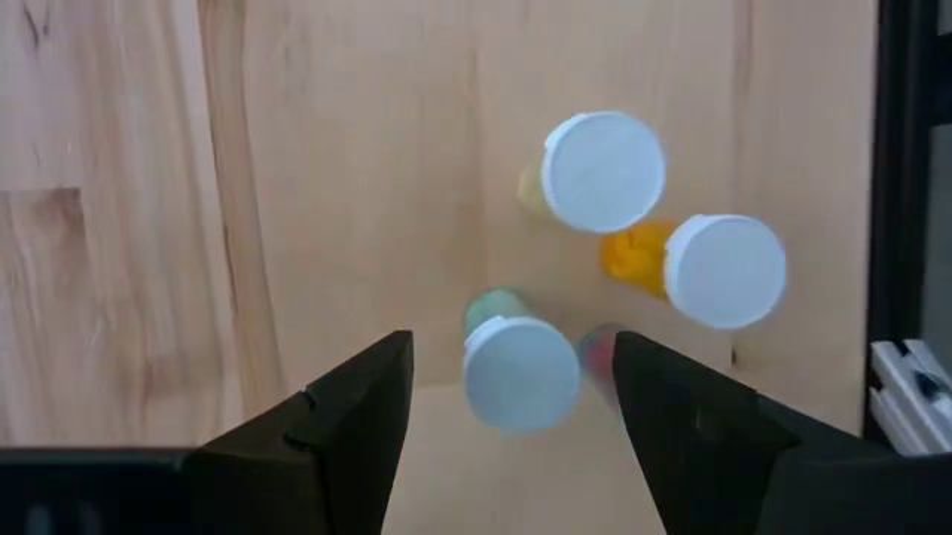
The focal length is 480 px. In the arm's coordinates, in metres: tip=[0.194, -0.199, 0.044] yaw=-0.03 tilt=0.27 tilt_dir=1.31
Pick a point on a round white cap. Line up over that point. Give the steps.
Round white cap: at (521, 364)
Going straight down, the gripper lands at: (520, 349)
Offset right in the image ≈ 0.000 m
Offset up in the image ≈ -0.003 m
Image right, in the arm's axes = (cos(yaw), sin(yaw)) = (cos(-0.03), sin(-0.03)) = (1.000, -0.030)
Image up, in the arm's axes = (-sin(yaw), cos(yaw)) = (0.030, 1.000)
Move = offset right × image right + offset up × image up = 0.000 × (1.000, -0.030) + (-0.003) × (0.030, 1.000) = (0.000, -0.003) m
New position = tip + move = (0.194, -0.199) + (0.000, -0.003) = (0.194, -0.202) m
Distance to move = √(0.000² + (-0.003)²) = 0.003 m
Lined up before the move (within 0.02 m)? 0.003 < 0.02, so yes
